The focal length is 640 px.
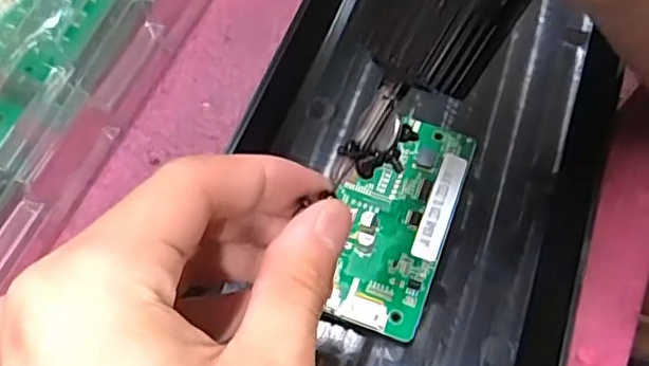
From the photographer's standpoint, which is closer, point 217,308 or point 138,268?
point 138,268

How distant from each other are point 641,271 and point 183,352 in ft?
0.67

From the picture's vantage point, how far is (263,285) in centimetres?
15.4

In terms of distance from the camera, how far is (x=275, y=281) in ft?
0.51

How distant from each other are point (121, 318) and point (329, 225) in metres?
0.07

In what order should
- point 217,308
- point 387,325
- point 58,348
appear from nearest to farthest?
1. point 58,348
2. point 217,308
3. point 387,325

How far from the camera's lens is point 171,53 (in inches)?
12.44

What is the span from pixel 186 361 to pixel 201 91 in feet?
0.65

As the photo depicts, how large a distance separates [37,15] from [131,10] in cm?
4.9

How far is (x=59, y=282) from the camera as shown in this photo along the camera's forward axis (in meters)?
0.12

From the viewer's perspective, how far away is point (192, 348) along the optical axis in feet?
0.43

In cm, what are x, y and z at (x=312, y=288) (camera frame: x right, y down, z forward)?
(-0.3, 2.6, 15.6)

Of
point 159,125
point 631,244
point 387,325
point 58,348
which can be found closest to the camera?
point 58,348

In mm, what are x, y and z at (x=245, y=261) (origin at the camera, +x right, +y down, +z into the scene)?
(-23, 23, 184)

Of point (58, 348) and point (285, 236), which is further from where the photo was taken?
point (285, 236)

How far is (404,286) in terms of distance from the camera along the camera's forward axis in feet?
0.81

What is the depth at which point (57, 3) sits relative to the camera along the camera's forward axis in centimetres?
30.1

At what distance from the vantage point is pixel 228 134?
0.30 meters

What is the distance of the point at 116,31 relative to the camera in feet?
0.93

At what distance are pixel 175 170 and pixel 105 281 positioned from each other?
1.41 inches

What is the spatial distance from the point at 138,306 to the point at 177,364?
1.4 cm

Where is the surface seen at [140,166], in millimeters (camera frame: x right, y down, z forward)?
(-82, -7, 285)

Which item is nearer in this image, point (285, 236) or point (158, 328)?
point (158, 328)
